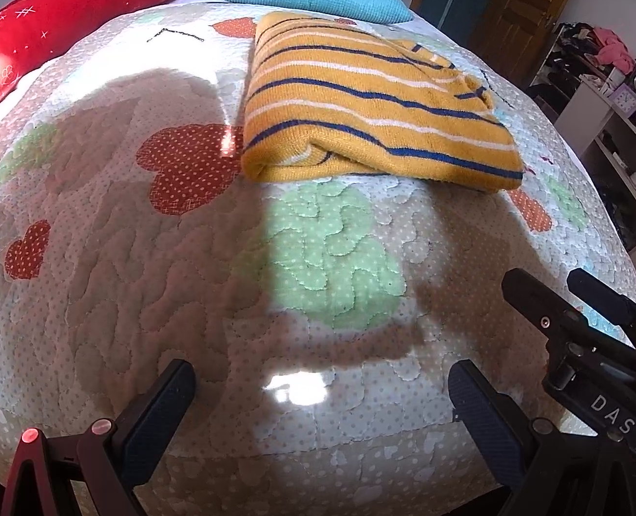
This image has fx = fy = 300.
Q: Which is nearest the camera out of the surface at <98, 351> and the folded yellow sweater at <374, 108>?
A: Pretty sure it's the surface at <98, 351>.
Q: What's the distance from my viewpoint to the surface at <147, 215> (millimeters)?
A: 151 mm.
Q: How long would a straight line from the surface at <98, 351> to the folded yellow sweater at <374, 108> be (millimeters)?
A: Roughly 202 mm.
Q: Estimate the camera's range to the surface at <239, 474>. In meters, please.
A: Around 0.100 m.
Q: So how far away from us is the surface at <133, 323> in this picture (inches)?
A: It's 4.6 in away.
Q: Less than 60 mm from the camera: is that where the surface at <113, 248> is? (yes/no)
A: no
